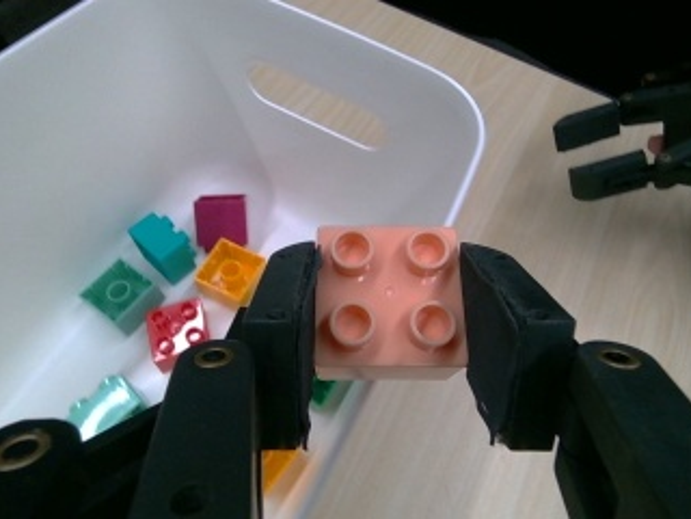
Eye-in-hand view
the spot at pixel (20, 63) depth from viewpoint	18.7 cm
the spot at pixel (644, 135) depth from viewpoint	40.4 cm
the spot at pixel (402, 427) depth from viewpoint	27.0 cm
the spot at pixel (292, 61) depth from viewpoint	22.9 cm
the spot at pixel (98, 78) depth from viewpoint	22.0 cm
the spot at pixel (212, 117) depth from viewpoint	28.4 cm
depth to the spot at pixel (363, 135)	37.7 cm
